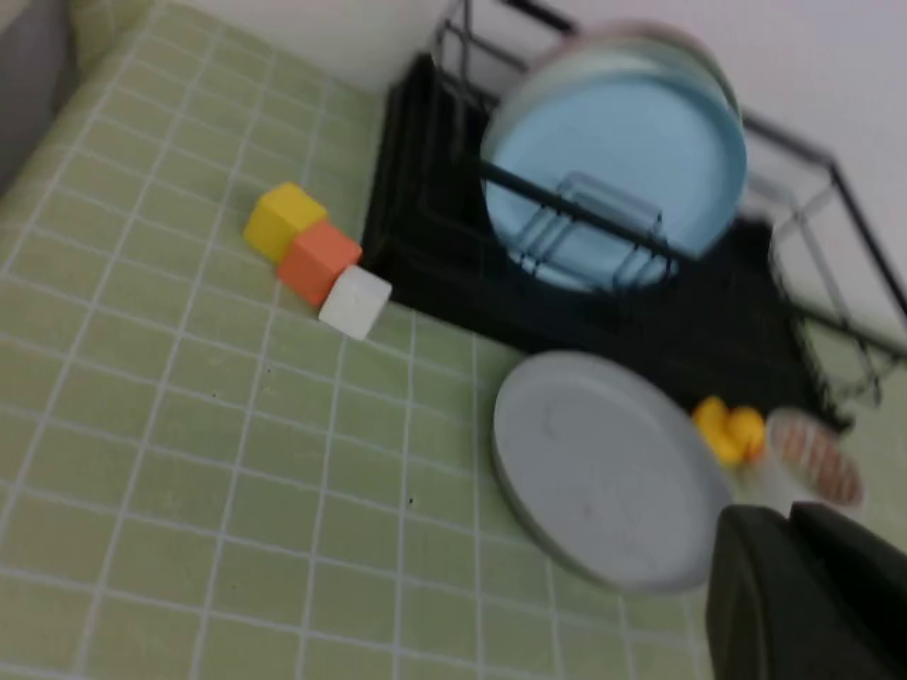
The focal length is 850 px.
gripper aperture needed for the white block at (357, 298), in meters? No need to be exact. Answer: 0.03 m
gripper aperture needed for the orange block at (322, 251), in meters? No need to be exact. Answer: 0.05 m
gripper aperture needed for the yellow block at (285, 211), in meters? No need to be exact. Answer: 0.03 m
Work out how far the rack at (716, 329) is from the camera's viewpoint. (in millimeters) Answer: 767 mm
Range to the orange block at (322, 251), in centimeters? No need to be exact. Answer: 54 cm
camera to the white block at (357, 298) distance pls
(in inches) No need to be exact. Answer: 21 in
